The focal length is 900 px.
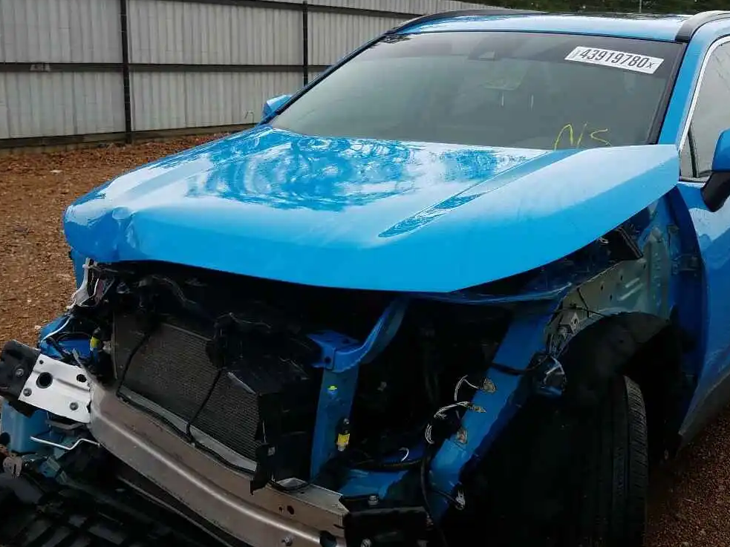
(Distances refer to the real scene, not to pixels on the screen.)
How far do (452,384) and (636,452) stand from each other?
53 centimetres

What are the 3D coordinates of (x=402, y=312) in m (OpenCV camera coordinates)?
(0.09, 0.09, 2.06)

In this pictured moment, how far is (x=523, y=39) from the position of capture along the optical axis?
11.9 ft

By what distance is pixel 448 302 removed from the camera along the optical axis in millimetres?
2124

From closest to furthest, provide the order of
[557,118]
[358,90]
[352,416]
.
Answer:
[352,416] → [557,118] → [358,90]

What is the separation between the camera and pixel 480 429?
6.73 feet

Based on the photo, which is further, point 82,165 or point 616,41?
point 82,165

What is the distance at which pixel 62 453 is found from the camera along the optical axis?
2.62 metres

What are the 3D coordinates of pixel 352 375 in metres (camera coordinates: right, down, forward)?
(-0.03, 0.23, 2.04)

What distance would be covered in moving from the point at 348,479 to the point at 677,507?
6.12 ft

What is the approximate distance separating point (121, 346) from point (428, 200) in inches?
36.9

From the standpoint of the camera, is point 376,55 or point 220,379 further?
point 376,55

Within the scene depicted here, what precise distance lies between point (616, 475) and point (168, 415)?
115 centimetres

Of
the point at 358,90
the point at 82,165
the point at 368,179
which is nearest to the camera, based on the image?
the point at 368,179

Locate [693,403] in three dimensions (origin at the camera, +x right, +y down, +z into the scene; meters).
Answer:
(1.12, 0.44, 2.99)

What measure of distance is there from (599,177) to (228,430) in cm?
114

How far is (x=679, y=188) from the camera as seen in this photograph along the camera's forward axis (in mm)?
2796

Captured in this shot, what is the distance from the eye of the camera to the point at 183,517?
2379 mm

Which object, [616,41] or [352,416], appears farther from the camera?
[616,41]

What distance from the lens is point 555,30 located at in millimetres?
3634

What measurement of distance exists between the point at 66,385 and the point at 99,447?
197 mm

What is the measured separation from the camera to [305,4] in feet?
49.3

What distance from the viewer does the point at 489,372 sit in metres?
2.13
